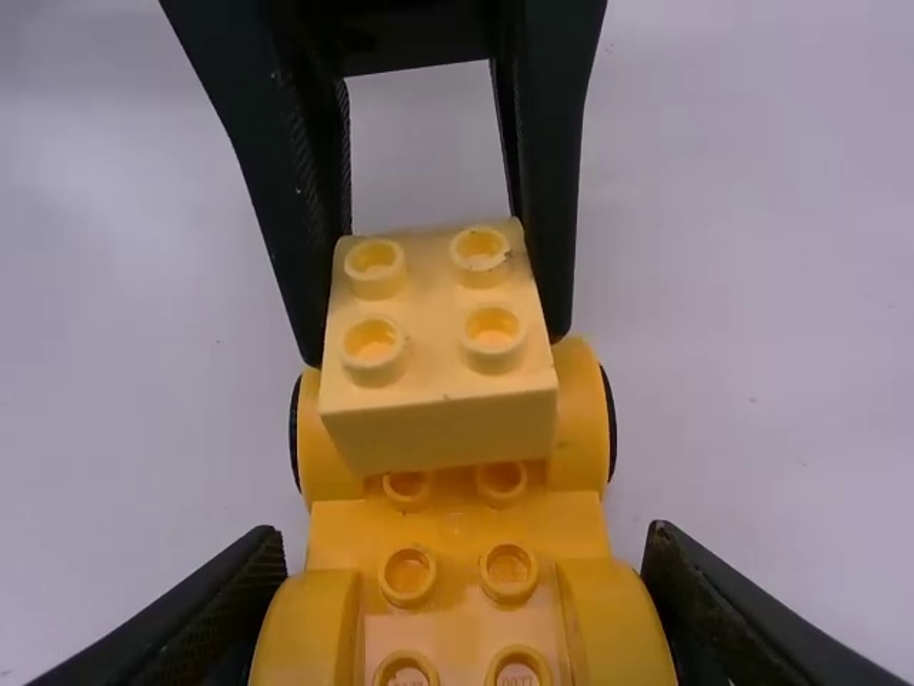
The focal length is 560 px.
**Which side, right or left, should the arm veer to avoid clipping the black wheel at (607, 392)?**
left

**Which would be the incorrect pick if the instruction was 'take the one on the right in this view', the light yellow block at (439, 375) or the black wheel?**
the light yellow block

